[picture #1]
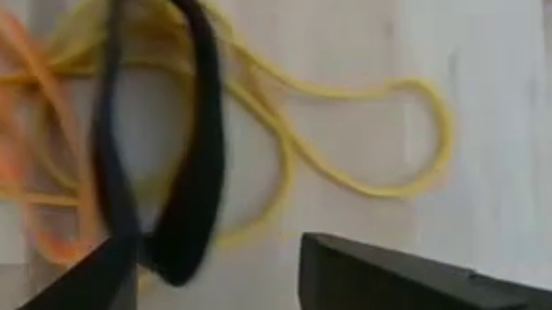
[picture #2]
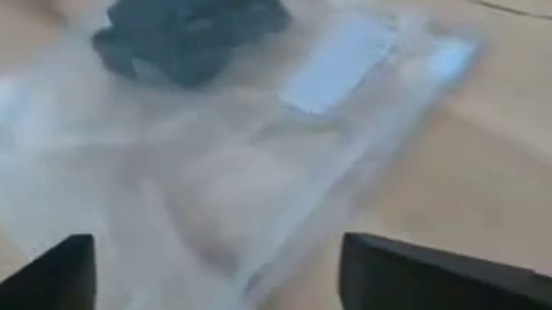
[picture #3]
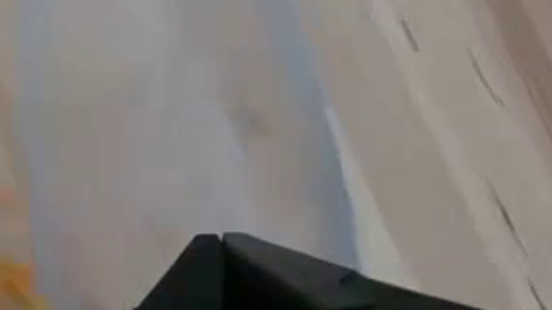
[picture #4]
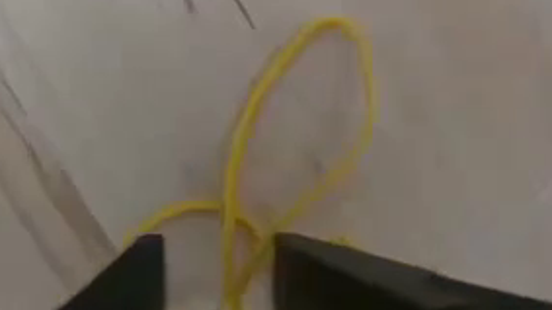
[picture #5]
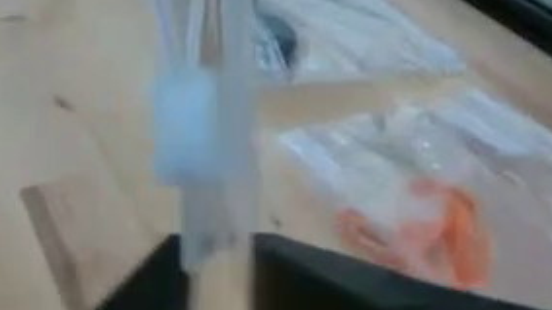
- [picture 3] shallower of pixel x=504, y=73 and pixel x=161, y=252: pixel x=161, y=252
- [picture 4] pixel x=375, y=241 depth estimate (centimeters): 12
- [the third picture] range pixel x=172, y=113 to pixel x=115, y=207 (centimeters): 4
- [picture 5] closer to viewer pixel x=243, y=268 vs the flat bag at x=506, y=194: pixel x=243, y=268
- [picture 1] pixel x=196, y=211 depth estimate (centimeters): 12
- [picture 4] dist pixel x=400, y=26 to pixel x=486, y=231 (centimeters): 4
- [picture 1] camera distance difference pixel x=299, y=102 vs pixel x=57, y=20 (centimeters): 2
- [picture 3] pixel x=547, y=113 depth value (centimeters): 32
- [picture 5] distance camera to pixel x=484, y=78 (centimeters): 42
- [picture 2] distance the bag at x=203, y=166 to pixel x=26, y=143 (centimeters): 10
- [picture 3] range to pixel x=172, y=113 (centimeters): 24
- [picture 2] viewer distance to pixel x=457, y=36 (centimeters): 23
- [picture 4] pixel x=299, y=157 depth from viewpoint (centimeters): 12
